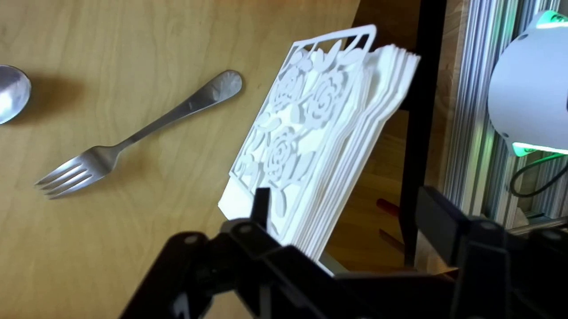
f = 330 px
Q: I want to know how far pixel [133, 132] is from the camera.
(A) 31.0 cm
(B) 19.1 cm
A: A
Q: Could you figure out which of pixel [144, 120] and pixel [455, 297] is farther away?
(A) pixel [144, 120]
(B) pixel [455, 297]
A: A
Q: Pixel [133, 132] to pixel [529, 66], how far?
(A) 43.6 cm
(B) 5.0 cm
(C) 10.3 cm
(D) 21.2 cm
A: A
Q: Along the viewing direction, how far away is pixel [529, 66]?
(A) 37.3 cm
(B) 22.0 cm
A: A
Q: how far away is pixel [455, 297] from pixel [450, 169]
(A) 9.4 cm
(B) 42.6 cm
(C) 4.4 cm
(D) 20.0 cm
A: B
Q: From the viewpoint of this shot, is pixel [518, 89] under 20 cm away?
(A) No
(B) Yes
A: A
